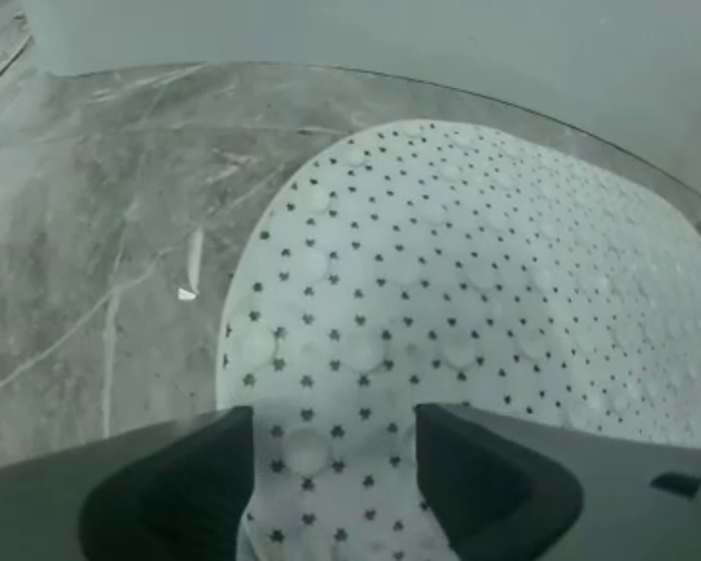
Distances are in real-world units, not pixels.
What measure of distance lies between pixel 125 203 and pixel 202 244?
0.199 feet

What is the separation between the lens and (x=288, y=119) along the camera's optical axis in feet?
0.644

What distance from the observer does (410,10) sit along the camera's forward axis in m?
0.196

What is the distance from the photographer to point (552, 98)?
10.89 inches

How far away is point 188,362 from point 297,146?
151mm

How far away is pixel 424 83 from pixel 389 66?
41 millimetres

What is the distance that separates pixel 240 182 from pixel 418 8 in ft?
0.735

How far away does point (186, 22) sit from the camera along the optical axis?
17.8cm

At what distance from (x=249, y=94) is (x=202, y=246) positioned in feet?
0.482

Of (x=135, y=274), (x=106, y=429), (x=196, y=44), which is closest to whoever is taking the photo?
(x=106, y=429)

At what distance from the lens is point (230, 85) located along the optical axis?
0.204 metres

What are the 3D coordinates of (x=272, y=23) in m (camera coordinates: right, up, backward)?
(-0.066, 0.226, -0.197)

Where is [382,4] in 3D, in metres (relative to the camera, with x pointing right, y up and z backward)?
(0.030, 0.238, -0.190)

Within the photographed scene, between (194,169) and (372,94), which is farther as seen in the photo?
(372,94)

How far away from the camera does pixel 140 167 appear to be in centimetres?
15.3

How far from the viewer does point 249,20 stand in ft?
0.622

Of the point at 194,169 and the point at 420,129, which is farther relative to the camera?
the point at 420,129

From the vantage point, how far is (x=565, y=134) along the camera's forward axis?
0.285 m

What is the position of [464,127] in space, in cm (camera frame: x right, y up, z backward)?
(9.8, 13.0, -22.0)

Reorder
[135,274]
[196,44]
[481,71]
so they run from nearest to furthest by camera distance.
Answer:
[135,274]
[196,44]
[481,71]

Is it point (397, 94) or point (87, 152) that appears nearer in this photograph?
point (87, 152)

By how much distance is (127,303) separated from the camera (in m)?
0.121

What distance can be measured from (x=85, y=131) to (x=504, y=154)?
339 mm
